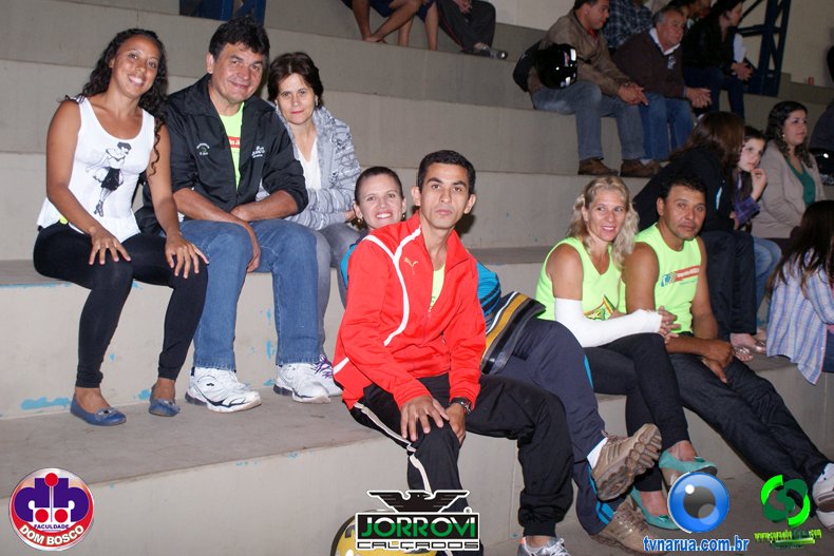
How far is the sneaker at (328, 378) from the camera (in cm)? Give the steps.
Edges: (320, 354), (336, 396)
True span across the line of sight ≈ 15.9 cm
Span in the image = √((336 - 320)² + (396 - 354)²) = 45 px
Focal length ≈ 1040 px
Depth = focal length · true span / span in the image = 1040 · 15.9 / 45 = 367.5 cm
